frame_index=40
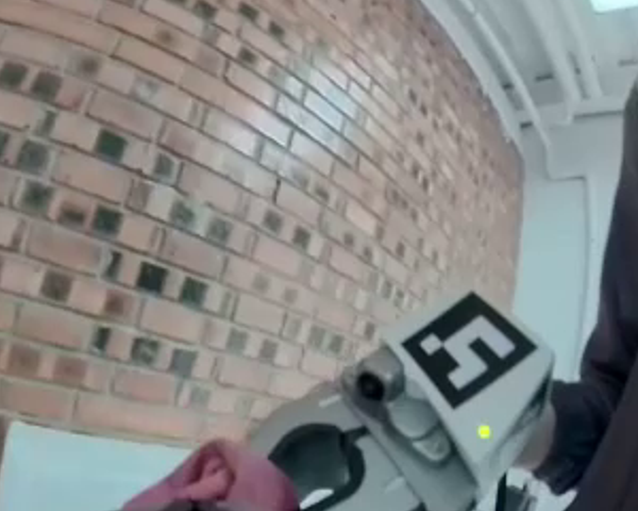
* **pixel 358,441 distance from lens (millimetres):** 166
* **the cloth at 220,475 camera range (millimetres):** 112
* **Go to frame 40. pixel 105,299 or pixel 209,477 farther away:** pixel 105,299
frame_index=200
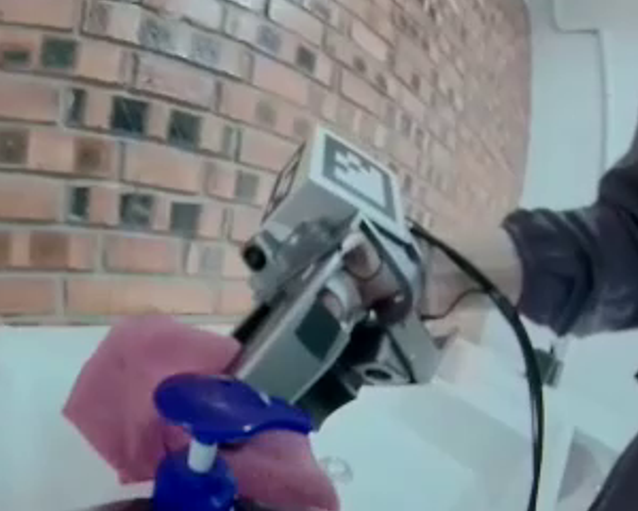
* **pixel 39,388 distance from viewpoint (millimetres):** 234
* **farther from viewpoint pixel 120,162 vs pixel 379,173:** pixel 120,162
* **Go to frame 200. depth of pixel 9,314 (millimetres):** 272
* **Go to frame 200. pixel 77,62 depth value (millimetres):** 312
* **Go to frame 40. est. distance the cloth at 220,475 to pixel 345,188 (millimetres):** 749
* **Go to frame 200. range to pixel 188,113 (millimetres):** 430
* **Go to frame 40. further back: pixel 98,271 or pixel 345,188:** pixel 345,188
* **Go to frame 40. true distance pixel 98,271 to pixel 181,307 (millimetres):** 154
